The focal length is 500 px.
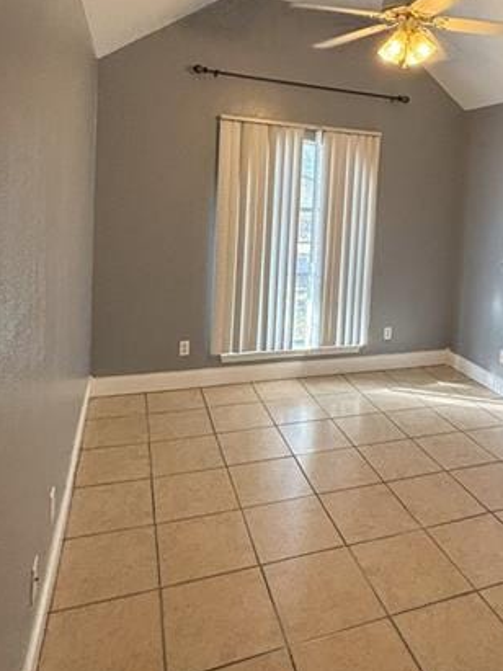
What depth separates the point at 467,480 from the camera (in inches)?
109

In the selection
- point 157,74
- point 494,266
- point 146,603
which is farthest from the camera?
point 494,266

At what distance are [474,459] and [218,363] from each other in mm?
1914

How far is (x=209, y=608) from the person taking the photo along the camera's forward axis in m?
2.06

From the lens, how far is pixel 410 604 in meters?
2.01

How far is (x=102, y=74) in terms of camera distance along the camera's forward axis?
3171 mm

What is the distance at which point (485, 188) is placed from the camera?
3806mm

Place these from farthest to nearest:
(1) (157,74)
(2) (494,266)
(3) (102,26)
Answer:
(2) (494,266)
(1) (157,74)
(3) (102,26)

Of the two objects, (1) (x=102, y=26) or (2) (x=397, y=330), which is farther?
(2) (x=397, y=330)

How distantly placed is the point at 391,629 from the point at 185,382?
92.4 inches

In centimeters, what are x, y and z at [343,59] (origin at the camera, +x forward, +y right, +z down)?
(346, 70, -216)

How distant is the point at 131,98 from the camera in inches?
129

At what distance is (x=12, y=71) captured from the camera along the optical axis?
3.53 feet

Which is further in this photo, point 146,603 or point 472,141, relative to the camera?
point 472,141

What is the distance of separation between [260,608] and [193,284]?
2.22 m

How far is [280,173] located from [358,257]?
3.18ft

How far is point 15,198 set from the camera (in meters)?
1.19

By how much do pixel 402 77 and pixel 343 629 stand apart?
11.9ft

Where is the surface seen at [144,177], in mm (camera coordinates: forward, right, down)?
(3454, -729, -1129)

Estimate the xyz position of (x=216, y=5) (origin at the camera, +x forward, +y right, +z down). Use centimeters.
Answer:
(316, -27, -232)

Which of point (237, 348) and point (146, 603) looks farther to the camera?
point (237, 348)

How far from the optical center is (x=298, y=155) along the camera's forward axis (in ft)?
11.7

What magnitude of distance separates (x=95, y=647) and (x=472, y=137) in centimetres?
407
